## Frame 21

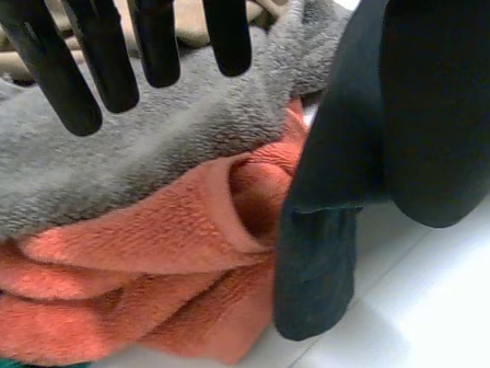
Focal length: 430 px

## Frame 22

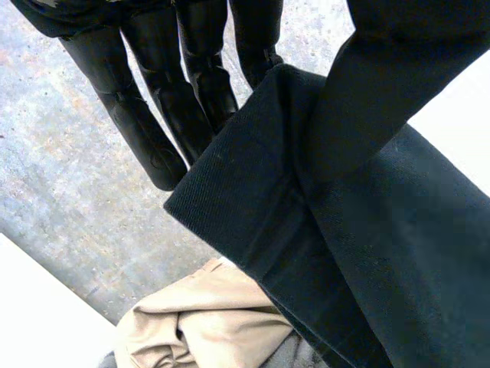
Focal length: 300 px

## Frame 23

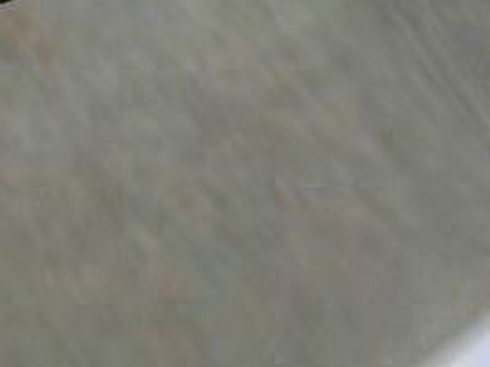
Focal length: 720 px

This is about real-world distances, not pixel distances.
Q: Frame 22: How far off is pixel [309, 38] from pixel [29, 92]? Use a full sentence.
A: The straight-line distance between pixel [29, 92] and pixel [309, 38] is 0.573 meters.
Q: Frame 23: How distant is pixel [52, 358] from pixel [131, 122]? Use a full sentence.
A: From pixel [131, 122] to pixel [52, 358] it is 0.188 meters.
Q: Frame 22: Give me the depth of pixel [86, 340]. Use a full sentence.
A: The distance from the camera to pixel [86, 340] is 0.602 meters.
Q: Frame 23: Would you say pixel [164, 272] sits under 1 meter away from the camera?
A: yes
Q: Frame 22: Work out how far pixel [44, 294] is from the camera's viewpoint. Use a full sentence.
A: In camera coordinates, pixel [44, 294] has a depth of 0.569 meters.
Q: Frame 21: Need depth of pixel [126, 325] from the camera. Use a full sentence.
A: The range from the camera to pixel [126, 325] is 0.196 meters.
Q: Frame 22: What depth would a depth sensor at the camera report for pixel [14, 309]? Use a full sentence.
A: By my estimate, pixel [14, 309] is 0.520 meters from the camera.
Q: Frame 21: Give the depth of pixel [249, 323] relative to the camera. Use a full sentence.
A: The camera is separated from pixel [249, 323] by 0.192 meters.
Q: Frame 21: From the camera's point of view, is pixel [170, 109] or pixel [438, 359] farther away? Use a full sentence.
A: In terms of distance to the camera, between pixel [438, 359] and pixel [170, 109] the larger belongs to pixel [170, 109].
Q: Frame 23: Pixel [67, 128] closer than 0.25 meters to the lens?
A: no
